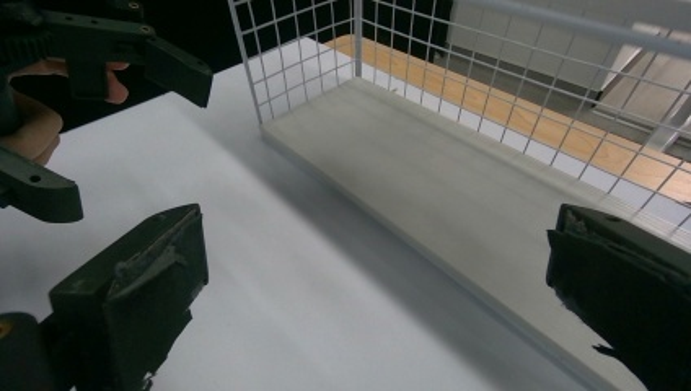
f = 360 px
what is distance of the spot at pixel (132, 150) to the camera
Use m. 0.398 metres
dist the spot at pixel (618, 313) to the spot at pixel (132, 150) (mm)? 446 millimetres
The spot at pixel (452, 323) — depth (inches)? 9.7 inches
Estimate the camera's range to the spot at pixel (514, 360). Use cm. 22.7 centimetres
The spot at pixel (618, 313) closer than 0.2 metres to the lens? yes
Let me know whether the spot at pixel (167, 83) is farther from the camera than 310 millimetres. no
